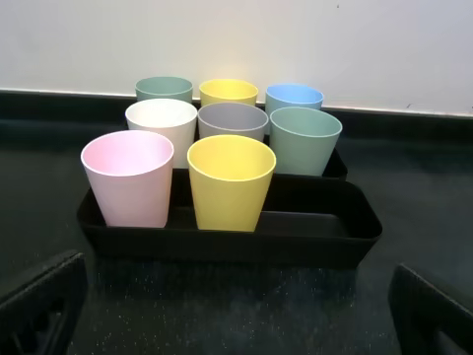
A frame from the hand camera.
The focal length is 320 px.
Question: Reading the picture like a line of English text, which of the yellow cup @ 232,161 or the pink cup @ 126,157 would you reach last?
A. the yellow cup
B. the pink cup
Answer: A.

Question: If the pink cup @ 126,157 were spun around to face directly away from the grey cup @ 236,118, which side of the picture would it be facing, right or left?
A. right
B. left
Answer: B.

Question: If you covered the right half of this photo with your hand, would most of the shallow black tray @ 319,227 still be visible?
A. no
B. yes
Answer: A.

